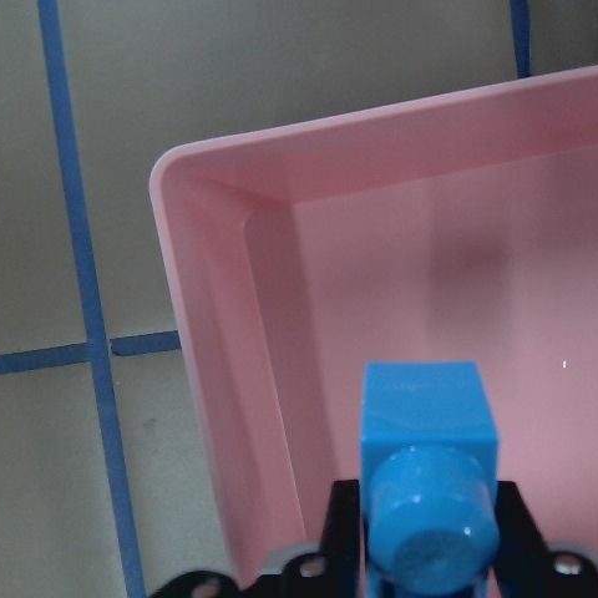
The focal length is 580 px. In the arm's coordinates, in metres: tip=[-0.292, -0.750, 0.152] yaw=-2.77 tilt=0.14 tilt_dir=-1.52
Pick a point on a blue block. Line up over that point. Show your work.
Blue block: pixel (427, 435)
Where the gripper would land: (430, 508)
Error right in the picture ≈ -0.003 m
Error up in the picture ≈ 0.026 m
Picture right, in the arm's axes = (cos(yaw), sin(yaw)) = (cos(-2.77), sin(-2.77)) = (-0.932, -0.363)
Picture up, in the arm's axes = (-sin(yaw), cos(yaw)) = (0.363, -0.932)
Move = error right · picture right + error up · picture up = -0.003 · (-0.932, -0.363) + 0.026 · (0.363, -0.932) = (0.012, -0.023) m
Goal = tip + move = (-0.292, -0.750) + (0.012, -0.023) = (-0.280, -0.773) m
Distance to move = √(0.012² + (-0.023)²) = 0.026 m
Lined up already (within 0.02 m)? 0.026 ≥ 0.02, so no
